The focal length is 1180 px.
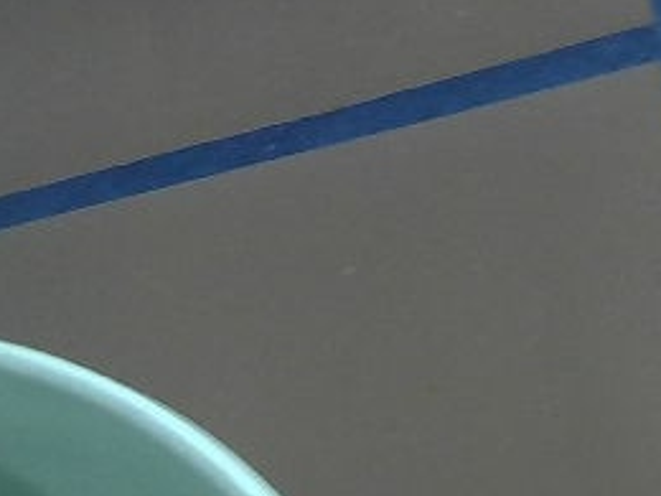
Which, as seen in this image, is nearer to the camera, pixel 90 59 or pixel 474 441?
pixel 474 441

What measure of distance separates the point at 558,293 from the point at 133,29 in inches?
5.81

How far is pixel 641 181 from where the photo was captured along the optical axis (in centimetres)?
30.8

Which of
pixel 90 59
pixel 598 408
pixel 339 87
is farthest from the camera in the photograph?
pixel 90 59

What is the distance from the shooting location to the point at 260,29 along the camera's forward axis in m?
0.339

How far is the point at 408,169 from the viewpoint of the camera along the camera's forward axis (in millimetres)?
326

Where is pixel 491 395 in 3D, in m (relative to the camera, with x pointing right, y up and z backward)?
(0.043, -0.040, -0.319)

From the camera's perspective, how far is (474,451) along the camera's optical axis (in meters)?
0.320

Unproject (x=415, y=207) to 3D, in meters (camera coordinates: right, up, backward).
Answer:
(0.024, 0.011, -0.325)

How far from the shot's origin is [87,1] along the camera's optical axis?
1.166ft

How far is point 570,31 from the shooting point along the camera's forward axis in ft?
1.027

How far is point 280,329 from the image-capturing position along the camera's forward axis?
1.104 feet

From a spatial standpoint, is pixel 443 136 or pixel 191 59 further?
pixel 191 59

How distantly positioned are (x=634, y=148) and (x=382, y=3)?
0.263 ft

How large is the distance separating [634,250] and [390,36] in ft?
0.291

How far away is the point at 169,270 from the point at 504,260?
99mm

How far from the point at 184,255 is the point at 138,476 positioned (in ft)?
0.514

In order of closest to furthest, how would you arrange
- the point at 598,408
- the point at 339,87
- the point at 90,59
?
the point at 598,408
the point at 339,87
the point at 90,59

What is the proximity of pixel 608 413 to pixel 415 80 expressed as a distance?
10.4 cm

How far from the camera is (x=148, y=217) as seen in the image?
0.349 metres

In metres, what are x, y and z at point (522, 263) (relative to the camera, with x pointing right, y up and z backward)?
(0.052, -0.004, -0.317)

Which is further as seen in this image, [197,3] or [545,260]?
[197,3]

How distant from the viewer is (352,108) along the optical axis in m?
0.331
